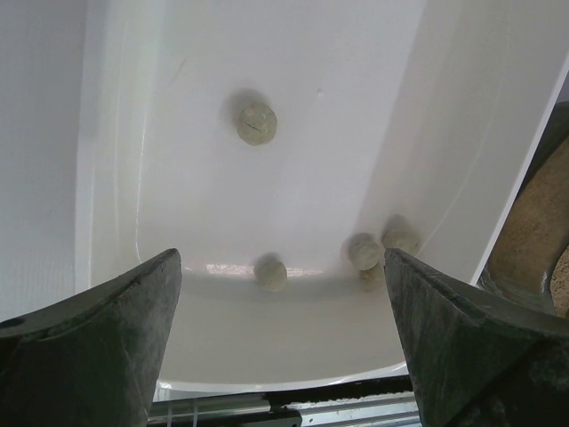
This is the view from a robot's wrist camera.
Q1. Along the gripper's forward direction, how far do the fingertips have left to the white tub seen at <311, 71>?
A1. About 19.9 cm.

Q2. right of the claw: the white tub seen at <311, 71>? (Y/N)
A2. Y

